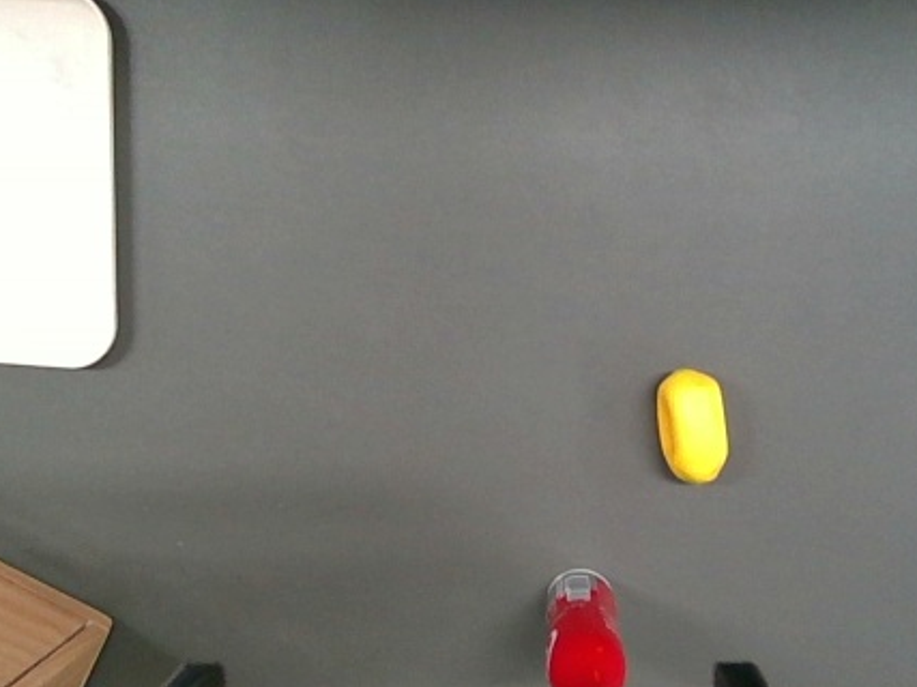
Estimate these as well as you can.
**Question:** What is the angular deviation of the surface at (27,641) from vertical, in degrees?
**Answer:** 1°.

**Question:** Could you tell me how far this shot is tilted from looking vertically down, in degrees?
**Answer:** 8°.

